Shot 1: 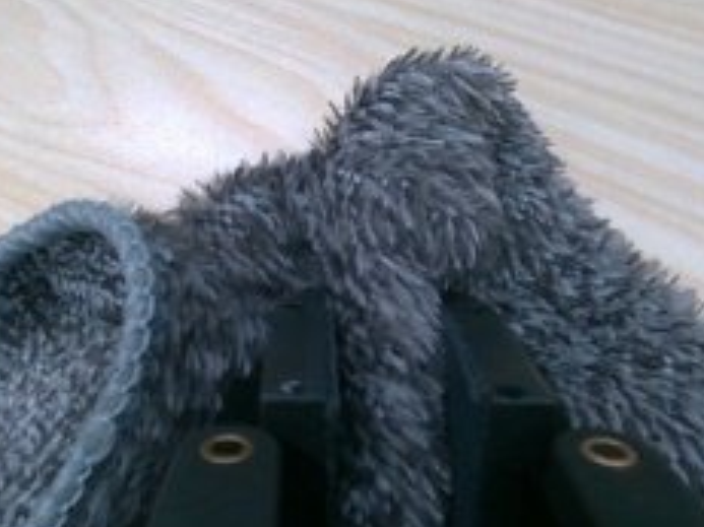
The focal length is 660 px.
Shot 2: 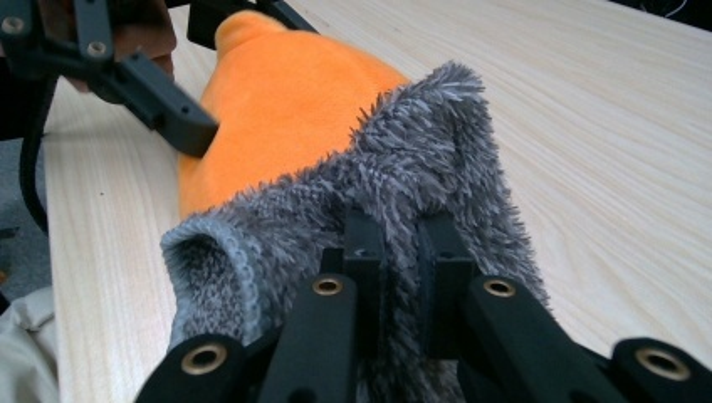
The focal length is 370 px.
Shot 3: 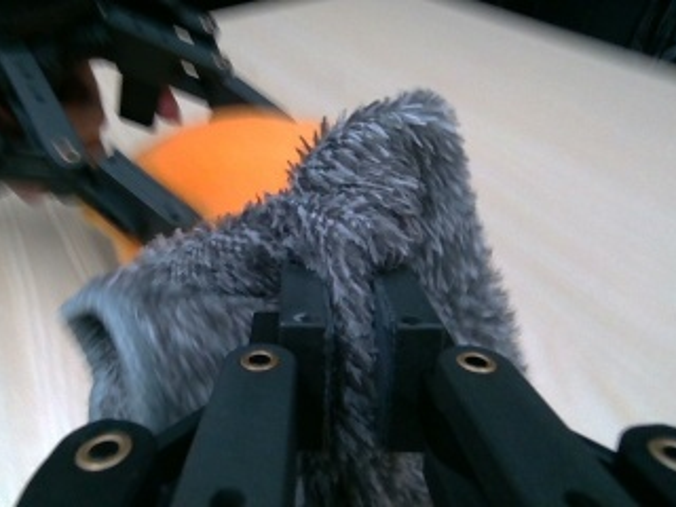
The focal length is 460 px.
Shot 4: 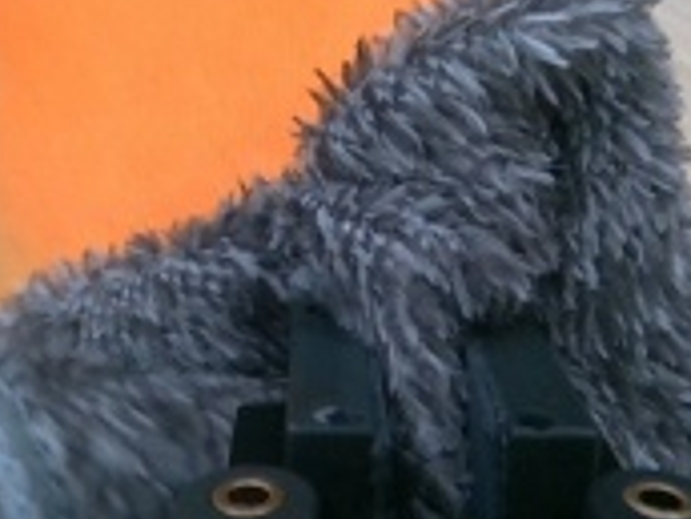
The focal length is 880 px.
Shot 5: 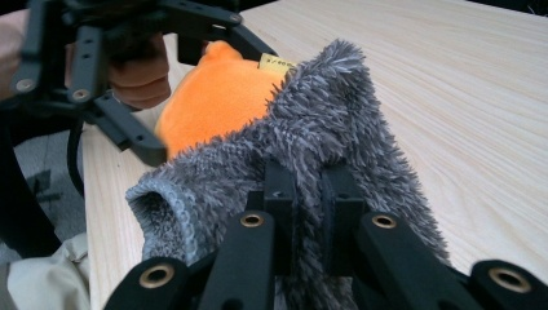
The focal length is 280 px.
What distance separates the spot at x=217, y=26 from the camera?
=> 18 cm
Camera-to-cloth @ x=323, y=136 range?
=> 9 cm
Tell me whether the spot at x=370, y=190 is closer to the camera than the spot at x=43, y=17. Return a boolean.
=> True
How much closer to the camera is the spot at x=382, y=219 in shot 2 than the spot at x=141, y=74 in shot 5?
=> 10 cm
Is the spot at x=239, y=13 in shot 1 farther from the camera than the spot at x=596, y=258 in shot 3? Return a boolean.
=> False
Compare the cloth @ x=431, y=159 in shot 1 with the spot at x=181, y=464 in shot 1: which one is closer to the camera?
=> The spot at x=181, y=464 in shot 1
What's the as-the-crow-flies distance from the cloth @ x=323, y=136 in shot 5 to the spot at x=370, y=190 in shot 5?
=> 3 cm
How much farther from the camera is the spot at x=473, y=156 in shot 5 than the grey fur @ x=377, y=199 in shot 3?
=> 13 cm
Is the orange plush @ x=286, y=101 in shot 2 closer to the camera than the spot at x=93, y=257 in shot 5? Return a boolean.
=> True
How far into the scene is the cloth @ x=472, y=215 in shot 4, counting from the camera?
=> 9 cm
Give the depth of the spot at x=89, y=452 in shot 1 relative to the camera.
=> 8 cm
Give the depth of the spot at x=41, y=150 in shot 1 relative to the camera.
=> 14 cm
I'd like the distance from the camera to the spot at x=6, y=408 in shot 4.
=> 9 cm
